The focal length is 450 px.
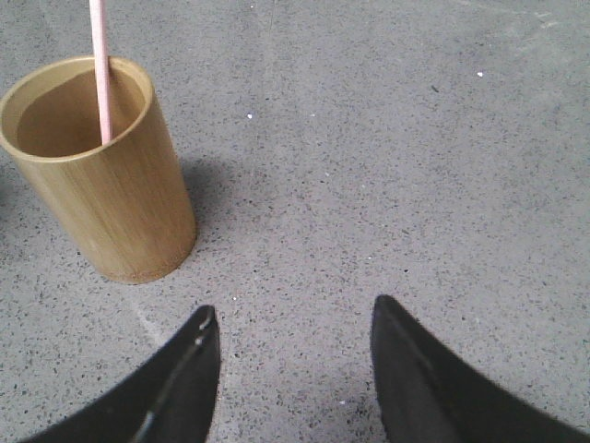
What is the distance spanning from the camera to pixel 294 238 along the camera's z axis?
34.1 cm

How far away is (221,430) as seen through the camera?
0.865 ft

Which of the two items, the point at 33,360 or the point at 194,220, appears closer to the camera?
the point at 33,360

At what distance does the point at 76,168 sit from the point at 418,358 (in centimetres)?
19.1

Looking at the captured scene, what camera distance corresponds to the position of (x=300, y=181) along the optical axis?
37.5 cm

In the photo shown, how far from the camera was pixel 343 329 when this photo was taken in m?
0.30

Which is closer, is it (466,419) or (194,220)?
(466,419)

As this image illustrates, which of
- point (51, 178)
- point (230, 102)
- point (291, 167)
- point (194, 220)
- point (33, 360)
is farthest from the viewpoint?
point (230, 102)

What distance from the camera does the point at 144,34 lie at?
0.50m

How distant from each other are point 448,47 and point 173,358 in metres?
0.48

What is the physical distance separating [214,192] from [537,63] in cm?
35.6

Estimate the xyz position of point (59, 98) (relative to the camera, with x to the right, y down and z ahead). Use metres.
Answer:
(-0.135, -0.065, 0.266)

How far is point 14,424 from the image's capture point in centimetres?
26.6

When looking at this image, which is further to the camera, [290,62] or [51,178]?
[290,62]

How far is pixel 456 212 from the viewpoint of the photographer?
14.00 inches

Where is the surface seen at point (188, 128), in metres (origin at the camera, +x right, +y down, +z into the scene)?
(-0.094, -0.074, 0.412)

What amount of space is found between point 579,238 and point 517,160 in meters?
0.08

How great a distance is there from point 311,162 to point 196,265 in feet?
0.43

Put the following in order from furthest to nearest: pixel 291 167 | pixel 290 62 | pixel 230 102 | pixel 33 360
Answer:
pixel 290 62
pixel 230 102
pixel 291 167
pixel 33 360

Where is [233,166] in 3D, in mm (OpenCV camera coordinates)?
(-50, -38, 385)

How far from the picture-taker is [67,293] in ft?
1.03

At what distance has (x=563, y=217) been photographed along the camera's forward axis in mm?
352

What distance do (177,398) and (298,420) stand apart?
0.700 feet
